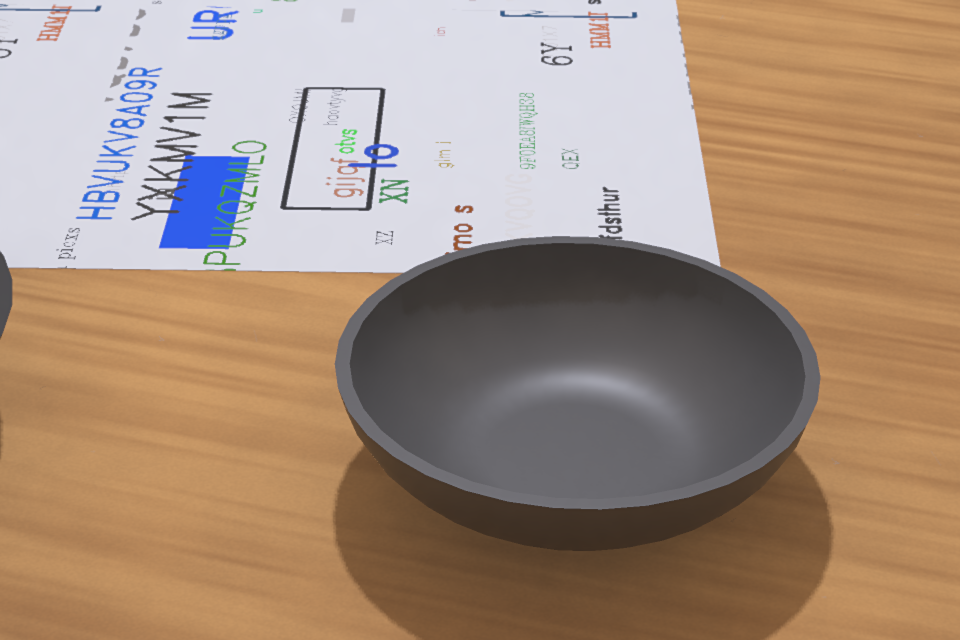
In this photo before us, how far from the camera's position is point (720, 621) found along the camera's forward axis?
37.8 cm

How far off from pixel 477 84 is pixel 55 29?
131mm

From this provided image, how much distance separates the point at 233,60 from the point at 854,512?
256 millimetres

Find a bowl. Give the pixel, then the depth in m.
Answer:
(576, 389), 0.435 m

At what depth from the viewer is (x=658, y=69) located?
1.897 feet

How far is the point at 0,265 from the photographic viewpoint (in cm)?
43.0

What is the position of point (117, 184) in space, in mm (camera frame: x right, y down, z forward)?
(-94, -35, 519)

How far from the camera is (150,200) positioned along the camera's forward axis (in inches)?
20.14

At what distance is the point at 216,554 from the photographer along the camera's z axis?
1.292 feet

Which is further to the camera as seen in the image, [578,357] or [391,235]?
[391,235]

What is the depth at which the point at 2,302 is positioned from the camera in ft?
1.371

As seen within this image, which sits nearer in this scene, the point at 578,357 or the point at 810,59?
the point at 578,357

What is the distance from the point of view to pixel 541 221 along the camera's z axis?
19.85 inches

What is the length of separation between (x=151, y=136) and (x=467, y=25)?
11.2cm

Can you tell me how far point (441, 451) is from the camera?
415 millimetres

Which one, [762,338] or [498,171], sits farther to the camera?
[498,171]

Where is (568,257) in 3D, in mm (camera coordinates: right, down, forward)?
(20, -14, 442)

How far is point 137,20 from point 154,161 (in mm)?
91
